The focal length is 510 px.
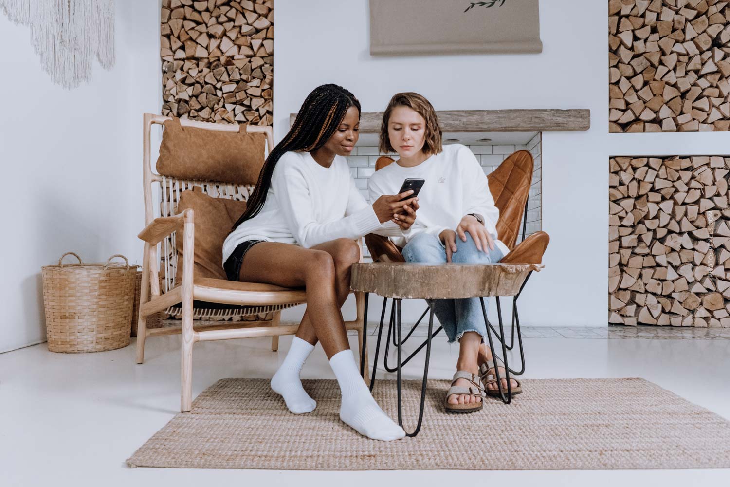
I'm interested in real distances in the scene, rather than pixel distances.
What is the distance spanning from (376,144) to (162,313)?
1.65m

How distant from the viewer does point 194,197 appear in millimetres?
1948

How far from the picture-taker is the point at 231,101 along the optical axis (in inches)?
125

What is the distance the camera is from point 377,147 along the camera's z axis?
11.2 ft

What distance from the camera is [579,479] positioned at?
3.34 ft

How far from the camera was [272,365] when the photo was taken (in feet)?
6.79

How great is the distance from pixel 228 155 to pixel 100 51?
1423 mm

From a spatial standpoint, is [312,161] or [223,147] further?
[223,147]

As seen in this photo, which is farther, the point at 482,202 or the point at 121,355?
the point at 121,355

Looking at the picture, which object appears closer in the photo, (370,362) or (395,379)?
(395,379)

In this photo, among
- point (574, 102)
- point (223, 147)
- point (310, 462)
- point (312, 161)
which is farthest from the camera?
point (574, 102)

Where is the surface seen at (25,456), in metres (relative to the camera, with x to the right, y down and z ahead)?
(-0.75, 0.47, 1.14)

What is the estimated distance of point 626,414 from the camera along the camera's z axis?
1.38 m

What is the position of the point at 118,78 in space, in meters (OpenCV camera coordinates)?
(-1.47, -0.99, 3.07)

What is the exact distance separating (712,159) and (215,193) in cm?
282

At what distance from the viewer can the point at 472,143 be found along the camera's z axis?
3.38m

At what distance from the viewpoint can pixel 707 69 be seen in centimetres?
305

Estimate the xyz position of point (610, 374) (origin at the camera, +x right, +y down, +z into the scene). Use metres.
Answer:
(0.90, 0.48, 1.89)

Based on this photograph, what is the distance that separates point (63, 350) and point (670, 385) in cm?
242

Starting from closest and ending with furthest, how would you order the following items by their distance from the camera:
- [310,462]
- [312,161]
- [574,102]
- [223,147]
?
[310,462], [312,161], [223,147], [574,102]

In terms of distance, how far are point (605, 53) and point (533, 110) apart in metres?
0.57

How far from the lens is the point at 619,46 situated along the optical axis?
309 cm

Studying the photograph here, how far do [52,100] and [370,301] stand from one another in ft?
6.55
